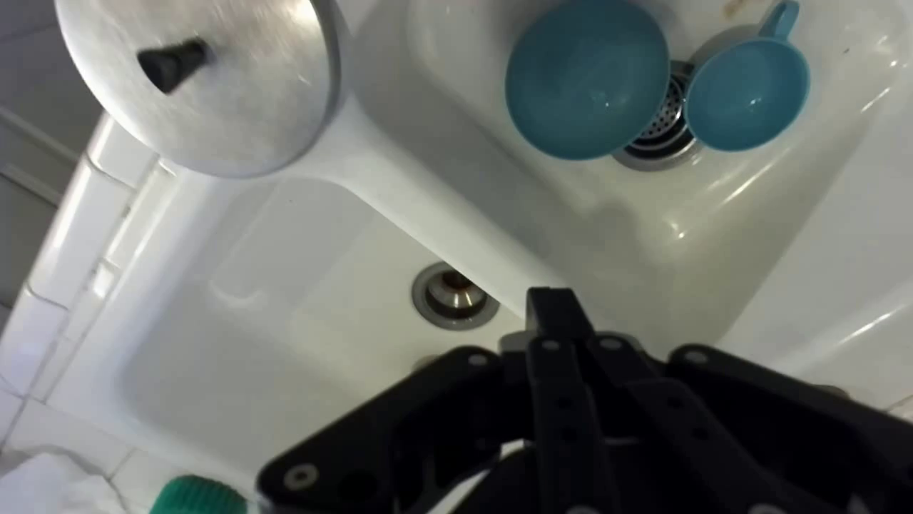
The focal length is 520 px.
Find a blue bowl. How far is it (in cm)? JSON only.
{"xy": [585, 85], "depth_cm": 48.0}
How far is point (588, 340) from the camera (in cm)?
13.2
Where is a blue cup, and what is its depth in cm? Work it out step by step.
Pixel: (749, 97)
Edge pixels: (728, 46), (790, 125)
Span in the image = sqrt((790 - 728)**2 + (125 - 46)**2) = 100 px
Real span ~ 9.3 cm
Distance from the camera = focal length * real span / span in the image = 520 * 9.3 / 100 = 48.4 cm
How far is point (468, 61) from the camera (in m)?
0.48
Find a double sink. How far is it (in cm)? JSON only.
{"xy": [428, 213], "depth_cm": 40.3}
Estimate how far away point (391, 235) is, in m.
0.63
